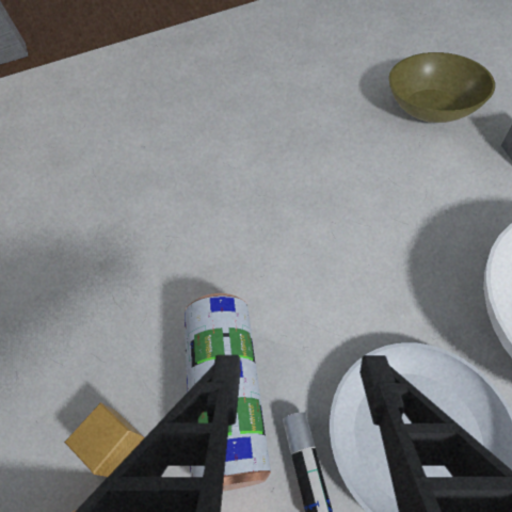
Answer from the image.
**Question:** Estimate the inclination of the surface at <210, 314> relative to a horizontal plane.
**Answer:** ~2 deg

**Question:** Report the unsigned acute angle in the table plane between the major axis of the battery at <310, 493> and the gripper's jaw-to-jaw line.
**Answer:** ~76 deg

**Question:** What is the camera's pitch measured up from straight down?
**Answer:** ~34 deg

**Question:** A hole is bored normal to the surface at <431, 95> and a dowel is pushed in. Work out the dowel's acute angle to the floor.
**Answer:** ~89 deg

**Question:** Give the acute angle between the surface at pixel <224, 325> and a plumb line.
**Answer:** ~70 deg

